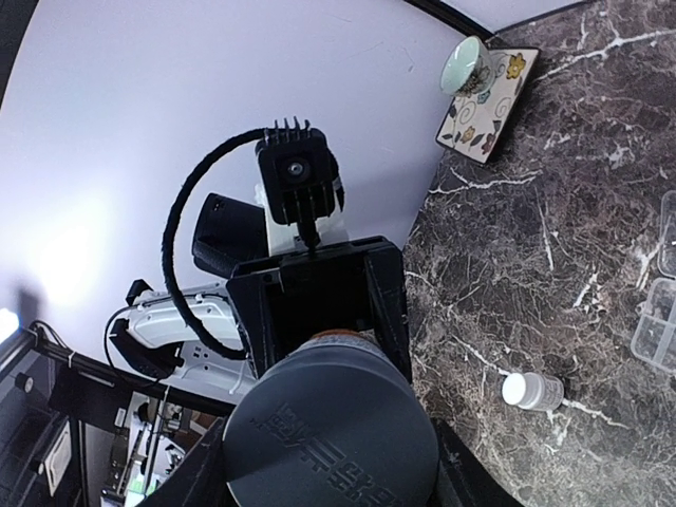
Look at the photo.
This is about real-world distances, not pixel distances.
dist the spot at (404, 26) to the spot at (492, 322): 592 mm
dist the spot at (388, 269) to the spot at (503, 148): 402 mm
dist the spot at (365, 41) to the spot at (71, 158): 635 mm
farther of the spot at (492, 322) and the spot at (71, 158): the spot at (71, 158)
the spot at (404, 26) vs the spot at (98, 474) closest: the spot at (404, 26)
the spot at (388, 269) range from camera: 191 mm
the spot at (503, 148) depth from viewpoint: 478 mm
